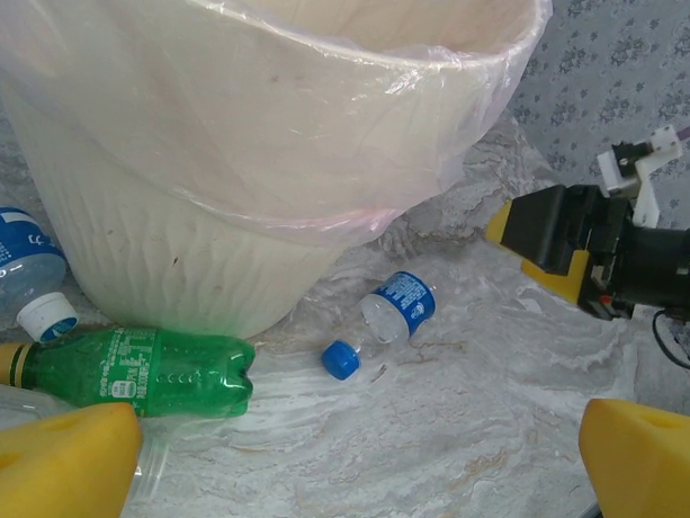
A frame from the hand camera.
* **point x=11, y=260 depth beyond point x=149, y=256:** 5.6 cm
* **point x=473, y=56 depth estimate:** 15.0 cm
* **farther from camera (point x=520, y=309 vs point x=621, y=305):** point x=520, y=309
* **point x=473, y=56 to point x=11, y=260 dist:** 30.2 cm
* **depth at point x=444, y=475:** 38.6 cm
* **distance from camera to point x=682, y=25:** 60.4 cm
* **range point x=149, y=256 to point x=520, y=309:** 43.6 cm
